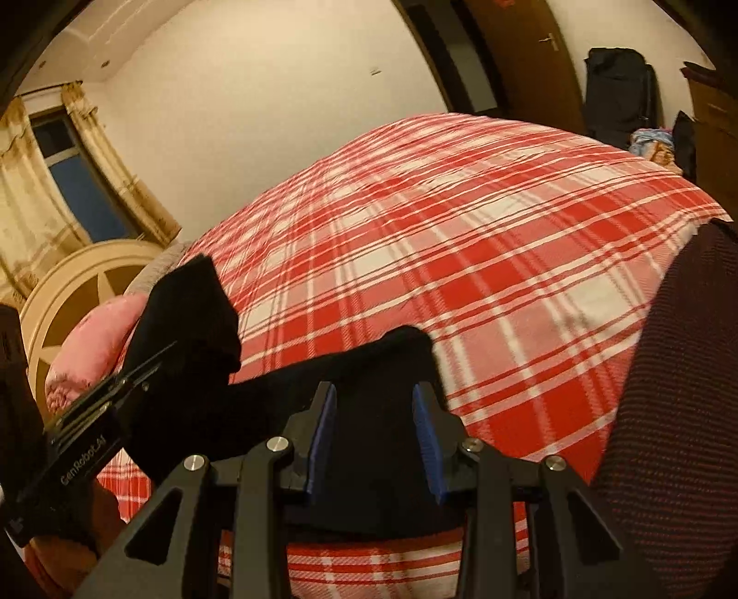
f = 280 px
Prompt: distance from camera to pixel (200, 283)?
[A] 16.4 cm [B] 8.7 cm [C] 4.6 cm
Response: [A] 16.4 cm

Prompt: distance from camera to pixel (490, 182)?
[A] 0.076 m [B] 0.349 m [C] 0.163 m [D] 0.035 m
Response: [B] 0.349 m

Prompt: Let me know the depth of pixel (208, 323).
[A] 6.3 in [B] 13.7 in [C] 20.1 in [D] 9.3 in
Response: [A] 6.3 in

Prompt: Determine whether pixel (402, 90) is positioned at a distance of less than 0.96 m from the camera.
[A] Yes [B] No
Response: [B] No

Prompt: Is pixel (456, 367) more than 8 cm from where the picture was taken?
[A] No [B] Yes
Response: [B] Yes

